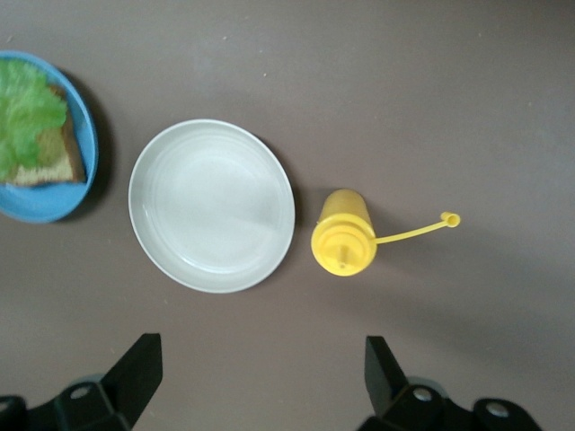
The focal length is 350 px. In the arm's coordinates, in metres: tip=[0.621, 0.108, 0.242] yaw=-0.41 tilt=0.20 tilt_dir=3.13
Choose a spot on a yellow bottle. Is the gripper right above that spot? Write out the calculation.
Yellow bottle: at (343, 242)
Going straight down, the gripper lands at: (317, 228)
Gap right in the picture ≈ 0.034 m
Gap up in the picture ≈ 0.026 m, ignoring height (the point only appears below the landing spot because of the viewpoint)
Picture right, in the arm's axes = (cos(yaw), sin(yaw)) = (cos(-0.41), sin(-0.41)) = (0.917, -0.399)
Picture up, in the arm's axes = (-sin(yaw), cos(yaw)) = (0.399, 0.917)
Move = gap right × picture right + gap up × picture up = 0.034 × (0.917, -0.399) + 0.026 × (0.399, 0.917) = (0.042, 0.010) m
New position = tip + move = (0.621, 0.108) + (0.042, 0.010) = (0.663, 0.118) m
Distance to move = √(0.042² + 0.010²) = 0.043 m
Lined up (within 0.02 m)? 0.043 ≥ 0.02, so no
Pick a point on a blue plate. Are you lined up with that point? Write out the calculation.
Blue plate: at (48, 202)
Going straight down, the gripper lands at: (317, 228)
Gap right in the picture ≈ -0.348 m
Gap up in the picture ≈ 0.028 m
Picture right, in the arm's axes = (cos(yaw), sin(yaw)) = (cos(-0.41), sin(-0.41)) = (0.917, -0.399)
Picture up, in the arm's axes = (-sin(yaw), cos(yaw)) = (0.399, 0.917)
Move = gap right × picture right + gap up × picture up = -0.348 × (0.917, -0.399) + 0.028 × (0.399, 0.917) = (-0.308, 0.165) m
New position = tip + move = (0.621, 0.108) + (-0.308, 0.165) = (0.313, 0.273) m
Distance to move = √((-0.308)² + 0.165²) = 0.349 m
Lined up (within 0.02 m)? 0.349 ≥ 0.02, so no
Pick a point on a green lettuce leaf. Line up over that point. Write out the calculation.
Green lettuce leaf: at (28, 114)
Going straight down, the gripper lands at: (317, 228)
Gap right in the picture ≈ -0.329 m
Gap up in the picture ≈ 0.134 m
Picture right, in the arm's axes = (cos(yaw), sin(yaw)) = (cos(-0.41), sin(-0.41)) = (0.917, -0.399)
Picture up, in the arm's axes = (-sin(yaw), cos(yaw)) = (0.399, 0.917)
Move = gap right × picture right + gap up × picture up = -0.329 × (0.917, -0.399) + 0.134 × (0.399, 0.917) = (-0.248, 0.254) m
New position = tip + move = (0.621, 0.108) + (-0.248, 0.254) = (0.373, 0.362) m
Distance to move = √((-0.248)² + 0.254²) = 0.355 m
Lined up already (within 0.02 m)? 0.355 ≥ 0.02, so no
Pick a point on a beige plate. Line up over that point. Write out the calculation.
Beige plate: at (211, 204)
Going straight down, the gripper lands at: (317, 228)
Gap right in the picture ≈ -0.124 m
Gap up in the picture ≈ 0.027 m
Picture right, in the arm's axes = (cos(yaw), sin(yaw)) = (cos(-0.41), sin(-0.41)) = (0.917, -0.399)
Picture up, in the arm's axes = (-sin(yaw), cos(yaw)) = (0.399, 0.917)
Move = gap right × picture right + gap up × picture up = -0.124 × (0.917, -0.399) + 0.027 × (0.399, 0.917) = (-0.103, 0.074) m
New position = tip + move = (0.621, 0.108) + (-0.103, 0.074) = (0.518, 0.182) m
Distance to move = √((-0.103)² + 0.074²) = 0.127 m
Lined up already (within 0.02 m)? 0.127 ≥ 0.02, so no
